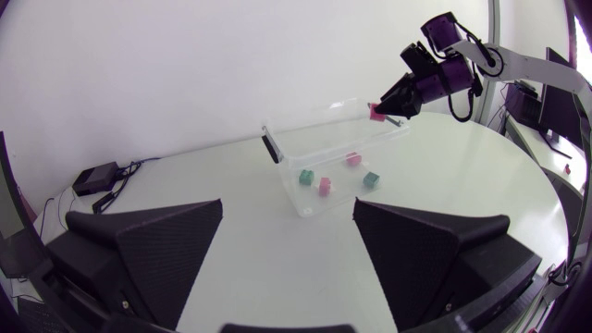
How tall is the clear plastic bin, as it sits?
177 mm.
